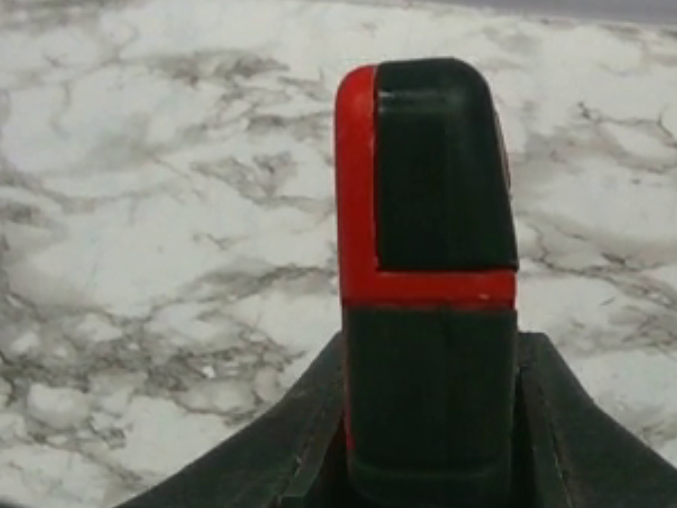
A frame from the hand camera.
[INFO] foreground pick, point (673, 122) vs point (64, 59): Point (673, 122)
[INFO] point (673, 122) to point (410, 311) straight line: 20.2 in
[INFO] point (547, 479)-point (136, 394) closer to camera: Point (547, 479)
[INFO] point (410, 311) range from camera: 3.5 in
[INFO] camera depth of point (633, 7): 23.8 in
